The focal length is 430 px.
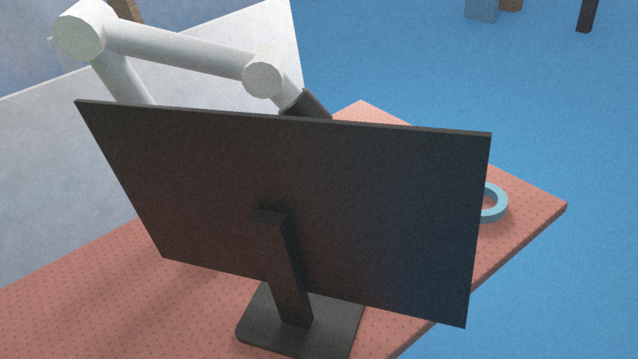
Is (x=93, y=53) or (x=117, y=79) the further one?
(x=117, y=79)

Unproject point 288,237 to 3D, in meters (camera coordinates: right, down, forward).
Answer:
(-0.046, 0.086, 0.644)

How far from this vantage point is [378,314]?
2.622 ft

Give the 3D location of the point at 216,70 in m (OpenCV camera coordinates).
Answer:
(-0.171, -0.182, 0.723)

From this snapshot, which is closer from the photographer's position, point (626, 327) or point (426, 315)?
point (426, 315)

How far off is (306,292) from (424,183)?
34.0 cm

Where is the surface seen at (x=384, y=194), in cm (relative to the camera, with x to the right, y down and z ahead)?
(8.1, 1.9, 53.9)

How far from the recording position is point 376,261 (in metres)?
0.630

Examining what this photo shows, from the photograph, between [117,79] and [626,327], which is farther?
[626,327]

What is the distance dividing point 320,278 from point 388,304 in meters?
0.117

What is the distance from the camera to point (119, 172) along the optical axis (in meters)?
0.718

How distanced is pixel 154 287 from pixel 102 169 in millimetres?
611

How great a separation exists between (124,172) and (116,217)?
85.1cm

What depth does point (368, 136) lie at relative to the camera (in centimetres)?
48.9

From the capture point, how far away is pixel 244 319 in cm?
82.0

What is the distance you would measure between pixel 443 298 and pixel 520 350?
1117 mm

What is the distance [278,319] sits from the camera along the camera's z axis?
809mm

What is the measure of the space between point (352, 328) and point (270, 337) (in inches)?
5.80

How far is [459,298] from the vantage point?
0.617 metres

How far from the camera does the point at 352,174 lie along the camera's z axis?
1.756ft

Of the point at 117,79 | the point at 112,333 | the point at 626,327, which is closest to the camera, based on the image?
the point at 117,79

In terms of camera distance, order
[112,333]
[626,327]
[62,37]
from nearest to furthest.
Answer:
[62,37] → [112,333] → [626,327]

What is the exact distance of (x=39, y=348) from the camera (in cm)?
84.6
